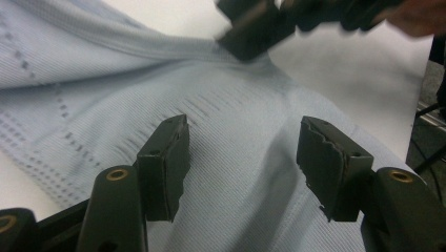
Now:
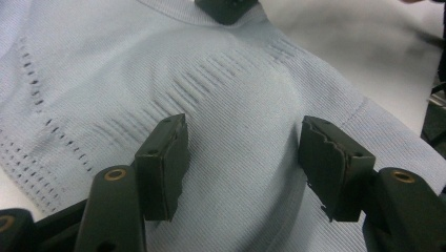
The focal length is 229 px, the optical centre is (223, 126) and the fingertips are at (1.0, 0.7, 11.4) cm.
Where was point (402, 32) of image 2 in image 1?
[392, 70]
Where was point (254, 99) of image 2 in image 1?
[257, 118]
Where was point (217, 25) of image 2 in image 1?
[227, 62]
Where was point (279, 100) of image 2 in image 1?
[279, 120]
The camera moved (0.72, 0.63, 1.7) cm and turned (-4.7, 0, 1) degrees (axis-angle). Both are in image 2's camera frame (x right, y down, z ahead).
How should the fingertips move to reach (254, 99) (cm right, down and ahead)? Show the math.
Match in image 1: (257, 118)
Lens distortion: small
Corrected for the turn = (257, 118) rotated by (4.7, 0, -1) degrees = (257, 98)
Disparity in x = 257 - 254 = 3 px, too small to triangulate
Depth ≈ 10.9 cm
Right of the camera = (x - centre x) × depth / focal length = (254 - 223) × 10.9 / 229 = 1.5 cm
Down from the camera = (y - centre y) × depth / focal length = (99 - 126) × 10.9 / 229 = -1.3 cm
Offset = (right, down, depth) - fingertips = (1.5, -1.3, 10.9) - (1.0, 0.7, 11.4) = (0.5, -2.0, -0.5) cm
Between the fingers? no
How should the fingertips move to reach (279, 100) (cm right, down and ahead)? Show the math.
Match in image 1: (279, 120)
Lens distortion: small
Corrected for the turn = (279, 120) rotated by (4.7, 0, -1) degrees = (279, 100)
Disparity in x = 279 - 279 = 0 px, too small to triangulate
Depth ≈ 11.2 cm
Right of the camera = (x - centre x) × depth / focal length = (279 - 223) × 11.2 / 229 = 2.7 cm
Down from the camera = (y - centre y) × depth / focal length = (100 - 126) × 11.2 / 229 = -1.3 cm
Offset = (right, down, depth) - fingertips = (2.7, -1.3, 11.2) - (1.0, 0.7, 11.4) = (1.7, -2.0, -0.2) cm
Between the fingers? no
